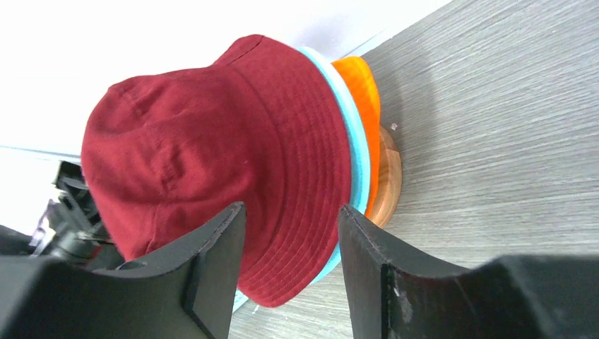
Reading the image from its top edge downward, does the orange hat brim at (360, 85) come before the teal hat brim at (360, 162)?
Answer: yes
Would packing the orange hat brim at (360, 85) away shrink the tally of items right of the gripper in the camera's view?
Answer: yes
